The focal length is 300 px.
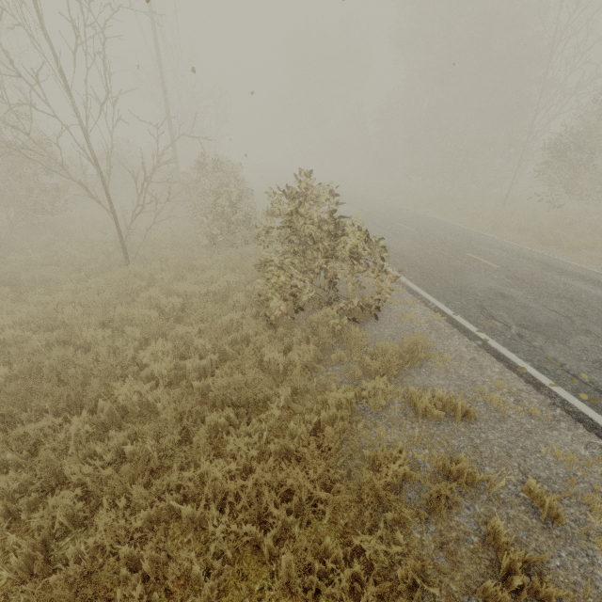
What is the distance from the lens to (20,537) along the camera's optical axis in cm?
308

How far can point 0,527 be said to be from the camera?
3465 millimetres

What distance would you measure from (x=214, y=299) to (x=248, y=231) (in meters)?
4.16

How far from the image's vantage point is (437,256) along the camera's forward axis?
11.2m

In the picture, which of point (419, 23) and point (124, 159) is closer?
point (124, 159)

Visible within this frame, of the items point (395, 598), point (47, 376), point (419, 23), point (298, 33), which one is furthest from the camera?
point (298, 33)

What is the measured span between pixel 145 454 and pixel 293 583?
8.23 feet

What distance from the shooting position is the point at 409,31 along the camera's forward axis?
2734cm

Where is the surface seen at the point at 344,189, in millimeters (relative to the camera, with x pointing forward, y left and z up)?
(28203, -4098, 10444)

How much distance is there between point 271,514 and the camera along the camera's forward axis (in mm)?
3520

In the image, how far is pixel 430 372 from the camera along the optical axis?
19.0 feet

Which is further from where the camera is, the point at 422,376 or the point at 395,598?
the point at 422,376

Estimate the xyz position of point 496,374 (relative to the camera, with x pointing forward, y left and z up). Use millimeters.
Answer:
(5730, -3716, -1406)

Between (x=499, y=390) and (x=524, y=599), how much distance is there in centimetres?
312

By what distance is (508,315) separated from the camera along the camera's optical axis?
7383 millimetres

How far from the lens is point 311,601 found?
2.92 m

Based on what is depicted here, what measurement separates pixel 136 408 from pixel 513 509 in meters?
5.42

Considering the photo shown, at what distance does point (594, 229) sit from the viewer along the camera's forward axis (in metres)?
16.6

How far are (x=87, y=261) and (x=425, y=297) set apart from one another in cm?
1049

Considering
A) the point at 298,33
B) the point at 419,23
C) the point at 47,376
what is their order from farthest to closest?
the point at 298,33 → the point at 419,23 → the point at 47,376

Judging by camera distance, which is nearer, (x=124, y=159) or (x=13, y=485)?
(x=13, y=485)
